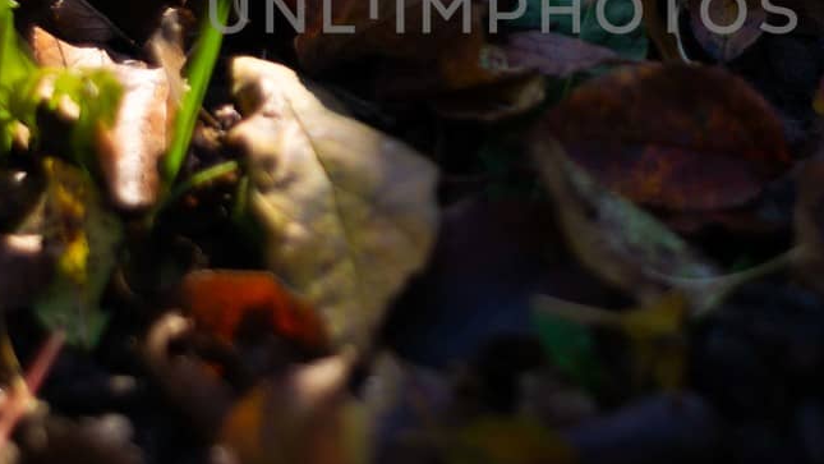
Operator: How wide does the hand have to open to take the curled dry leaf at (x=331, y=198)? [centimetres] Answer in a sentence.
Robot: The true width of the curled dry leaf at (x=331, y=198) is 3.6 cm.
